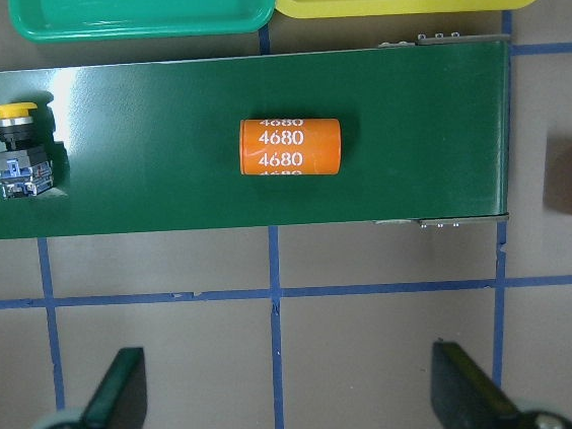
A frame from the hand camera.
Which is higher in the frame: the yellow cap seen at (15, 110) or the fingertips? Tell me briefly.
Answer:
The yellow cap seen at (15, 110) is higher in the frame.
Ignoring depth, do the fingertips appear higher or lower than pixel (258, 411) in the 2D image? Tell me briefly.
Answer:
In the 2D image, the fingertips appear higher than pixel (258, 411).
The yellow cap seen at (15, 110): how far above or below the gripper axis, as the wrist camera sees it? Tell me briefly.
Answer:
Roughly 3.7 in up.
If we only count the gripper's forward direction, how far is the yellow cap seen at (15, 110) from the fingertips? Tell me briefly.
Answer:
Still 9.7 in.
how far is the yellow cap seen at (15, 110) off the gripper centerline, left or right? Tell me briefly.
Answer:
Best guess: 8.2 in to the left.
